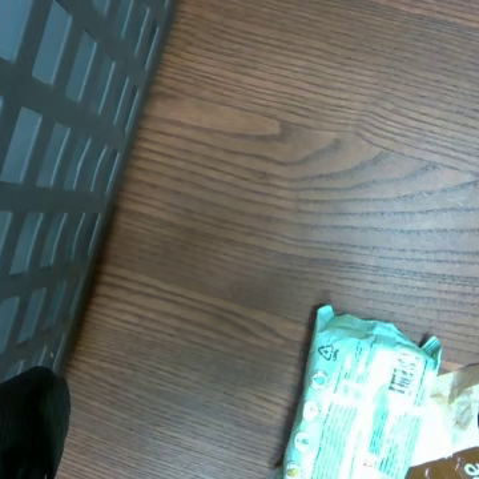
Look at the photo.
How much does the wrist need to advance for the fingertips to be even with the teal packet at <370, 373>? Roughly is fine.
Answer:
13 centimeters
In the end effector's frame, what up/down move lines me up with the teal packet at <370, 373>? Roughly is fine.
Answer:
11 centimeters down
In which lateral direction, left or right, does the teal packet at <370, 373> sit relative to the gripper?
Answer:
right
